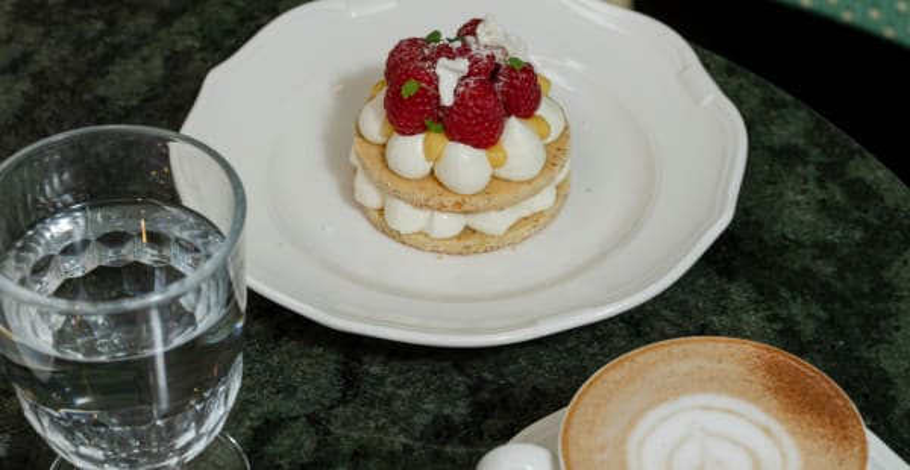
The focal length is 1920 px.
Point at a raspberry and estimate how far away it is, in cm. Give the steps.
Pixel: (475, 114)
Endpoints: (475, 78), (475, 147)
Size in pixels = 147 - 78 = 69 px
Real size ~ 2.5 cm
Distance from the camera = focal length * real size / size in pixels = 1920 * 2.5 / 69 = 69.6 cm
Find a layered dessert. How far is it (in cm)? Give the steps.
Pixel: (460, 144)
Endpoints: (448, 250), (475, 20)
Size in pixels = sqrt((475 - 448)**2 + (250 - 20)**2) = 232 px
Real size ~ 8.5 cm
Distance from the camera = focal length * real size / size in pixels = 1920 * 8.5 / 232 = 70.3 cm
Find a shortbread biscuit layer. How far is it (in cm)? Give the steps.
Pixel: (454, 200)
Endpoints: (370, 179), (554, 181)
Size in pixels = sqrt((554 - 370)**2 + (181 - 179)**2) = 184 px
Real size ~ 6.8 cm
Distance from the camera = focal length * real size / size in pixels = 1920 * 6.8 / 184 = 71.0 cm
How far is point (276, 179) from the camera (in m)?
0.734
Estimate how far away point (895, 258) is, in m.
0.706
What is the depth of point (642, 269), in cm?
68.0
